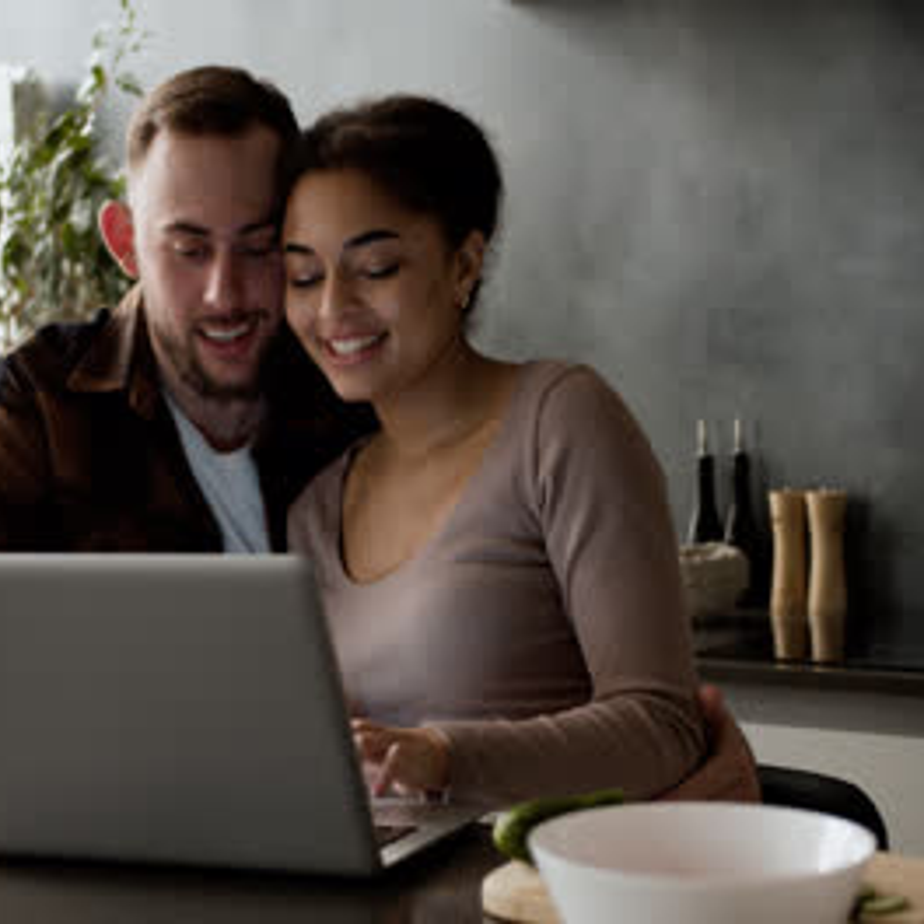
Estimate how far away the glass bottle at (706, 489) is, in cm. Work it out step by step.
Opposite edges: (706, 420), (705, 543)
Real size ~ 23.8 cm
Apparent size = sqrt((706 - 705)**2 + (543 - 420)**2) = 123 px
Focal length ~ 1830 px
Depth = focal length * real size / apparent size = 1830 * 23.8 / 123 = 354.1 cm
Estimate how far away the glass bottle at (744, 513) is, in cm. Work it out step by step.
Opposite edges: (731, 427), (767, 599)
Real size ~ 33.3 cm
Apparent size = sqrt((767 - 731)**2 + (599 - 427)**2) = 176 px
Depth = focal length * real size / apparent size = 1830 * 33.3 / 176 = 346.2 cm
